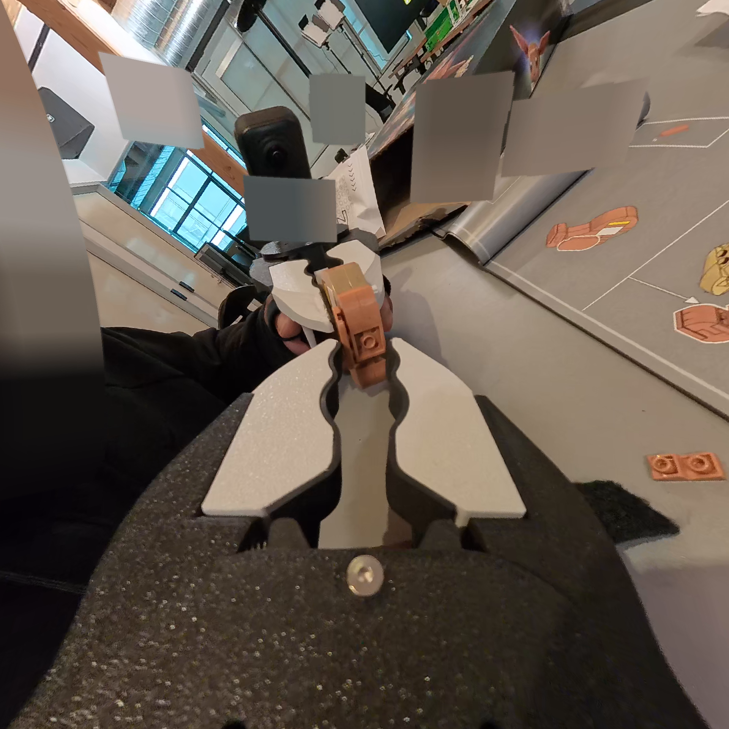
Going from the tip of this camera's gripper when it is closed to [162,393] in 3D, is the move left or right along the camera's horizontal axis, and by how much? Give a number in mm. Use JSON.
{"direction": "left", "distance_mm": 213}

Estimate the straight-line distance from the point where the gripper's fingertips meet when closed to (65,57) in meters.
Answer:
4.950

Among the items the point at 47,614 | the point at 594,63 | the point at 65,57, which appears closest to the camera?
the point at 47,614

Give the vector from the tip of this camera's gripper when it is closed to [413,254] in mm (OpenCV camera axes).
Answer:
(57, -116, 206)

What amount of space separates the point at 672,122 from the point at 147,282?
360.5 cm

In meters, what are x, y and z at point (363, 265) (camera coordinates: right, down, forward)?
(0.000, -0.060, 0.184)

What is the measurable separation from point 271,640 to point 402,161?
1.856 feet

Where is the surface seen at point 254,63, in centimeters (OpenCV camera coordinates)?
(-171.0, -468.0, 475.7)

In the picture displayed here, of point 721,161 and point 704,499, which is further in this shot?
point 721,161

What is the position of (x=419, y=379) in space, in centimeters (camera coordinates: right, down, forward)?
(1.8, 0.5, 10.2)

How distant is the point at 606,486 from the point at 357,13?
254.70 inches

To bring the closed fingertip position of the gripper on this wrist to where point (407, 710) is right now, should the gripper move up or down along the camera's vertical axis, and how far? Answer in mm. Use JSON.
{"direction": "down", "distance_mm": 52}

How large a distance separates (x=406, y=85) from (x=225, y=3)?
2.676 metres

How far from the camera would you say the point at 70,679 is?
0.042 metres

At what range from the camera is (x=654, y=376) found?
0.406 ft

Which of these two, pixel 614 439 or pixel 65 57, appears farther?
pixel 65 57

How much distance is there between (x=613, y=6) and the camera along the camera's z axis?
1.068ft

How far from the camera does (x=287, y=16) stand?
430.6cm

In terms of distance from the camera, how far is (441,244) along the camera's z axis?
1.032 feet

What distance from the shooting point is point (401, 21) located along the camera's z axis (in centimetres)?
401.3

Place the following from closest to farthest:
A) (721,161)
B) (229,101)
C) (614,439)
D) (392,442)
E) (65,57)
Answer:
(392,442)
(614,439)
(721,161)
(65,57)
(229,101)

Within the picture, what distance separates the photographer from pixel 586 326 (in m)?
0.152

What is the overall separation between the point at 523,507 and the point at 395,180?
0.547m

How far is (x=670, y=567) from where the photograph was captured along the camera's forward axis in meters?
0.094

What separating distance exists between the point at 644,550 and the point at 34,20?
4.993 metres

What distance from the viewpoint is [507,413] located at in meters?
0.161

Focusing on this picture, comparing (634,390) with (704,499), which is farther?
(634,390)
